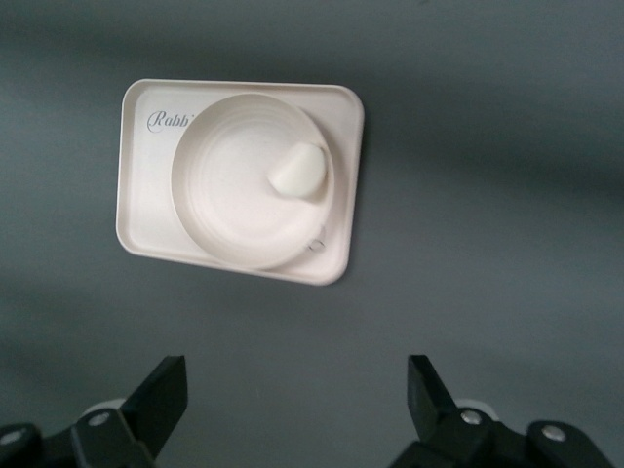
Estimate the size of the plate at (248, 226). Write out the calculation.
Physical span ≈ 20.3 cm
Edge pixels: (252, 94), (252, 267)
Span in the image = 267 - 94 = 173 px
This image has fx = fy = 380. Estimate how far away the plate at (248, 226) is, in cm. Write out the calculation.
Distance from the camera = focal length × physical span / span in the image = 380 × 20.3 / 173 = 44.6 cm
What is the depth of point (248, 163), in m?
0.451
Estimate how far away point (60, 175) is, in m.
0.521
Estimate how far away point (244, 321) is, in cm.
47.3
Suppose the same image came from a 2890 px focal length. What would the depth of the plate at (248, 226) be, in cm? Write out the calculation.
Distance from the camera = focal length × physical span / span in the image = 2890 × 20.3 / 173 = 339.1 cm
